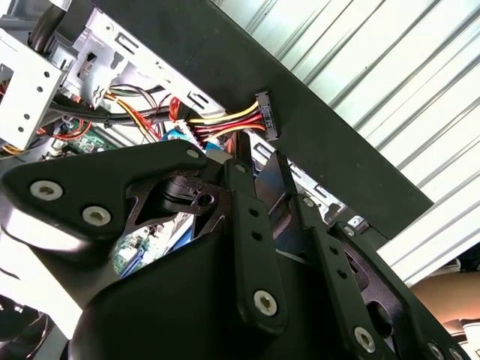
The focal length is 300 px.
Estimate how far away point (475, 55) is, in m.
0.303
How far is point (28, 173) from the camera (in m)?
0.068
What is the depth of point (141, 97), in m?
0.322
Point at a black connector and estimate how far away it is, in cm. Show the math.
Location: (262, 97)
Endpoints: (261, 93), (273, 139)
Apparent size = sqrt((273 - 261)**2 + (139 - 93)**2) = 48 px
True size ~ 2.3 cm
Depth = focal length * true size / apparent size = 300 * 2.3 / 48 = 14.4 cm
